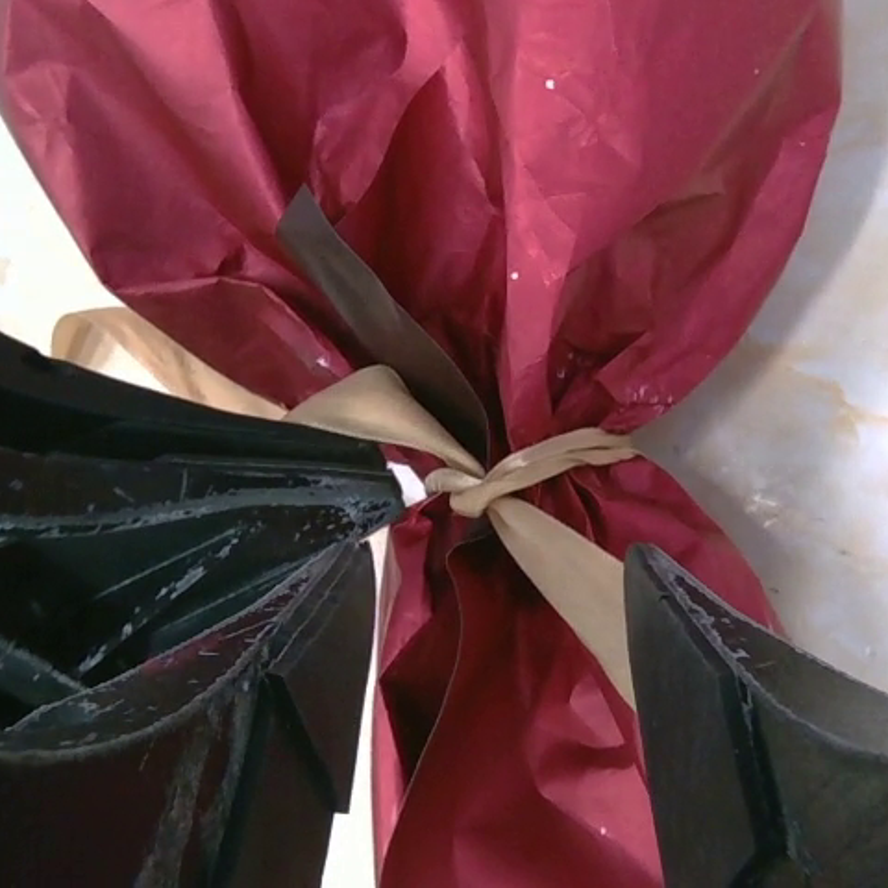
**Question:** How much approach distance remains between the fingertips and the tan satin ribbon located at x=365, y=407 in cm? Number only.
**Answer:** 5.2

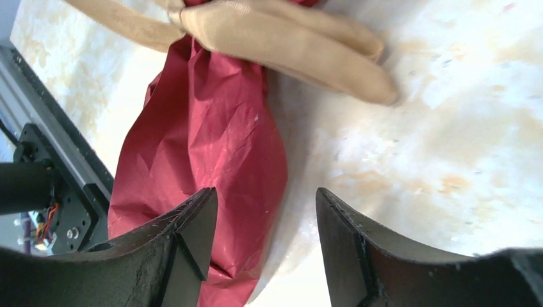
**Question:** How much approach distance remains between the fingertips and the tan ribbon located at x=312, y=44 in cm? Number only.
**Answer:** 6.6

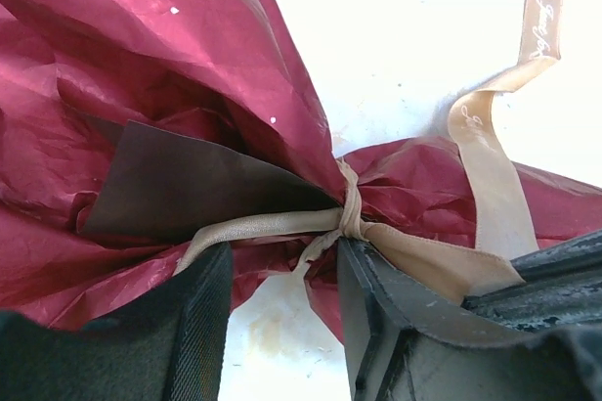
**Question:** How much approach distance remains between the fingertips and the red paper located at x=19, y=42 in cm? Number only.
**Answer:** 4.3

